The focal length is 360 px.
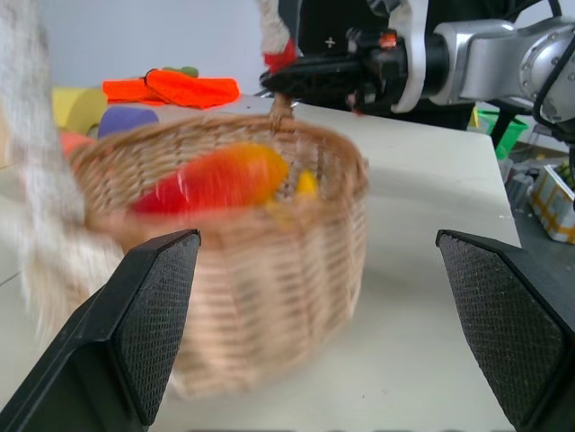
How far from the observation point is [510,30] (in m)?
0.260

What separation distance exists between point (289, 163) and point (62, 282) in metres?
0.184

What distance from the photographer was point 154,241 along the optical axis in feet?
0.289

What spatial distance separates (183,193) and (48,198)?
82 millimetres

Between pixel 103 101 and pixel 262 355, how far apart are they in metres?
0.557

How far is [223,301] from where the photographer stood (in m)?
0.142

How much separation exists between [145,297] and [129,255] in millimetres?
14

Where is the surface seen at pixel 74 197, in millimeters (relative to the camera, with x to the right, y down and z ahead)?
(-81, -7, 134)

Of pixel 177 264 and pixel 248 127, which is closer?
pixel 177 264

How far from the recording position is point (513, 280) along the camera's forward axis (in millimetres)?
70

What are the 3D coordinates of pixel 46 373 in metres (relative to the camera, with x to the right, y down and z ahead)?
(-0.036, 0.024, 0.053)

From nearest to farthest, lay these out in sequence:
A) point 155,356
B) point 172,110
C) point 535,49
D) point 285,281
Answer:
point 155,356 → point 285,281 → point 535,49 → point 172,110

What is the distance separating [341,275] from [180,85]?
62.2cm

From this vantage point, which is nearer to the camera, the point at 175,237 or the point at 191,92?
the point at 175,237

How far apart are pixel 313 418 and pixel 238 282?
0.343 ft

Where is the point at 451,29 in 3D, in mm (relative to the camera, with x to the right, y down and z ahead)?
(123, -140, 262)

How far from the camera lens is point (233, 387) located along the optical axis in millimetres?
164

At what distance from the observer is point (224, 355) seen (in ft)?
0.513

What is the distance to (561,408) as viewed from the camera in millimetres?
61

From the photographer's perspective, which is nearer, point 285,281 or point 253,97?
point 285,281

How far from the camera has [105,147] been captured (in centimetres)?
24.5

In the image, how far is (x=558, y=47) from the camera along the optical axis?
24.9cm

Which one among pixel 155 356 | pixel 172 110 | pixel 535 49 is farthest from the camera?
pixel 172 110
